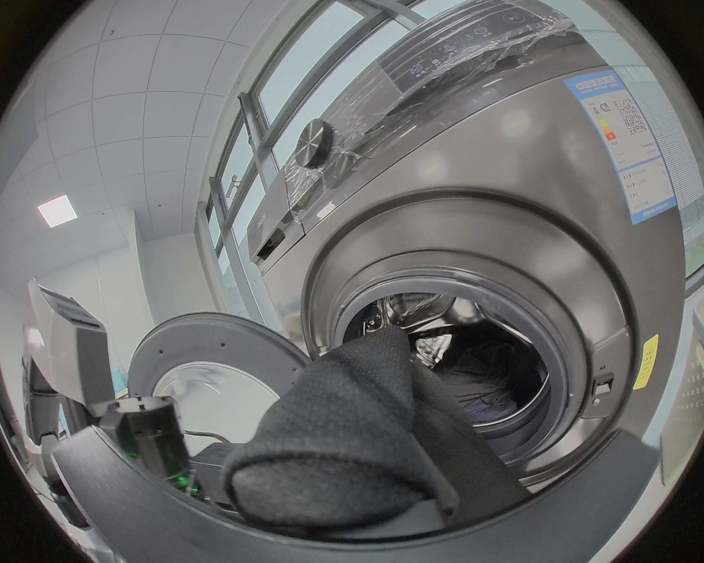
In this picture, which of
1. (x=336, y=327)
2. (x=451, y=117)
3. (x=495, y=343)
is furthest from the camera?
(x=495, y=343)

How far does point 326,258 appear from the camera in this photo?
243 mm

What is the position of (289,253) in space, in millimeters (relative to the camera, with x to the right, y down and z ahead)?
(-97, -42, 288)

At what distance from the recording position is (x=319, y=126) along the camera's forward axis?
6.67 inches

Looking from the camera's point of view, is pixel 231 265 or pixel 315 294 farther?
pixel 231 265

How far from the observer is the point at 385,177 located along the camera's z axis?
15.5 centimetres

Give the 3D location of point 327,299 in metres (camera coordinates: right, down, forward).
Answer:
(-0.035, 0.027, 0.273)

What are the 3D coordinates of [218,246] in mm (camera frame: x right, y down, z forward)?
(-2012, -514, 2511)

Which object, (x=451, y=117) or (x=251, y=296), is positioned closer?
(x=451, y=117)

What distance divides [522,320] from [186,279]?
3.646m

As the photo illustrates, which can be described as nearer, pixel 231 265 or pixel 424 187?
pixel 424 187

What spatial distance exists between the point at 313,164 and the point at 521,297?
23.3cm

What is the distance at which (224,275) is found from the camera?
2.548 meters

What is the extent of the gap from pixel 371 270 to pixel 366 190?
3.31 inches

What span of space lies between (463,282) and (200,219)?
3528 millimetres

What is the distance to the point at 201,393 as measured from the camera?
0.229 metres

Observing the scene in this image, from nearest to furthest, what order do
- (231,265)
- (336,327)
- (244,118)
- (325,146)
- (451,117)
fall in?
(451,117), (325,146), (336,327), (244,118), (231,265)

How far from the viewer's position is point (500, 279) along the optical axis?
0.417 feet

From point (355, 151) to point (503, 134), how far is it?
0.125 m

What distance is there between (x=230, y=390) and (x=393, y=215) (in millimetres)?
340

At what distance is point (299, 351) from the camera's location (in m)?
0.319

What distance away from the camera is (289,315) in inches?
14.14

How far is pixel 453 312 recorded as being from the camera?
43.0 cm
